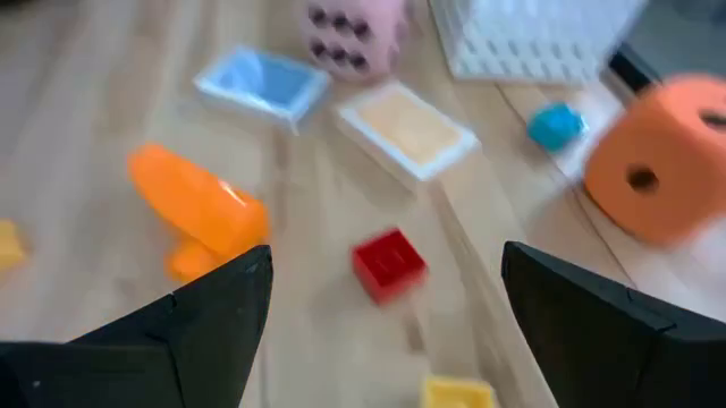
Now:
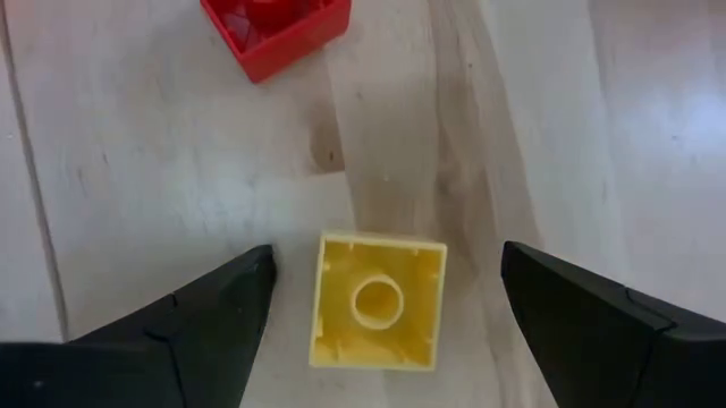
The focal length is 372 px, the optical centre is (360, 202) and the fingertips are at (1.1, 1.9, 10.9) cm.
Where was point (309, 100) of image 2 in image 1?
[404, 316]
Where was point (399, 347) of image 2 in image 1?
out of view
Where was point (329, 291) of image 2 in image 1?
out of view
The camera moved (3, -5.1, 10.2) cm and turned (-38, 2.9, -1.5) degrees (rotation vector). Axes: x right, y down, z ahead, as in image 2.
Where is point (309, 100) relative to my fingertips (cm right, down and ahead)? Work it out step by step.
Same point in image 1: (404, 316)
Lens distortion: small
Corrected for the turn = (404, 316) rotated by (38, -2.9, 1.5) degrees = (385, 60)
Parallax in x = 385 - 309 = 76 px
Pixels from centre = 385 - 360 = 25 px
Depth = (focal length · move right - pixels from centre · move ahead) / parallax = (372 · 3 - 25 · 10.2) / 76 = (1116 - 255) / 76 = 861 / 76 = 11.3 cm
Right of the camera = (x - centre x) · depth / focal length = (309 - 360) · 11.3 / 372 = -1.5 cm
Down from the camera = (y - centre y) · depth / focal length = (100 - 202) · 11.3 / 372 = -3.1 cm
Offset = (right, down, depth) - fingertips = (-1.5, -3.1, 11.3) - (1.1, 1.9, 10.9) = (-2.6, -5.0, 0.4) cm
Would closing now pinch that exact spot? no
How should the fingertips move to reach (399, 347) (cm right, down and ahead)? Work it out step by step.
Same point in image 1: out of view, so can't triangulate
Estimated depth ≈ 9.7 cm
Right of the camera = (x - centre x) · depth / focal length = (399 - 360) · 9.7 / 372 = 1.0 cm
Down from the camera = (y - centre y) · depth / focal length = (347 - 202) · 9.7 / 372 = 3.8 cm
Offset = (right, down, depth) - fingertips = (1.0, 3.8, 9.7) - (1.1, 1.9, 10.9) = (-0.1, 1.9, -1.2) cm
Would closing now pinch that exact spot? maybe
